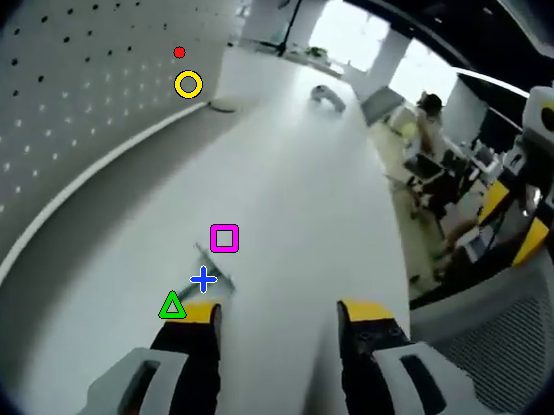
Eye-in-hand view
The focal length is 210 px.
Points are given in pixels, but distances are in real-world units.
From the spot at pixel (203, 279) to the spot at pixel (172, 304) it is 3 centimetres.
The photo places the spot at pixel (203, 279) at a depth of 13 centimetres.
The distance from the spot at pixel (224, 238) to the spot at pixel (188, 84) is 26 centimetres.
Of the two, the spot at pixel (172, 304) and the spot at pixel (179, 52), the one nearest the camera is the spot at pixel (172, 304).
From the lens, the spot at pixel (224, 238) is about 18 centimetres away.
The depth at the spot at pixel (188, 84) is 27 centimetres.
